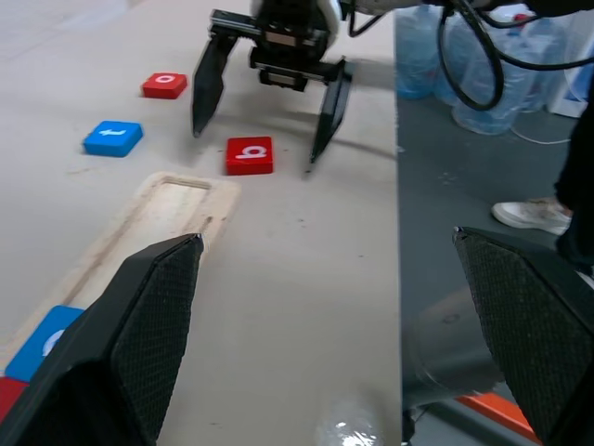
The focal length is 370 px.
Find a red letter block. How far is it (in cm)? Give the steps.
Position in the image: (251, 157)
Opposite edges: (226, 155), (272, 155)
Size in the image = 272 - 226 = 46 px
True size ≈ 2.9 cm
Distance from the camera = focal length · true size / size in the image = 370 · 2.9 / 46 = 23.3 cm
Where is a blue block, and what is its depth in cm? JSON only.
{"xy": [112, 138], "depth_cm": 24.4}
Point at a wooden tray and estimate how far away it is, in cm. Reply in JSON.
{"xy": [172, 204], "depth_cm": 20.8}
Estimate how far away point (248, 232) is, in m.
0.196
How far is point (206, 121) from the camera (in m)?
0.232
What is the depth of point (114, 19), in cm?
44.7
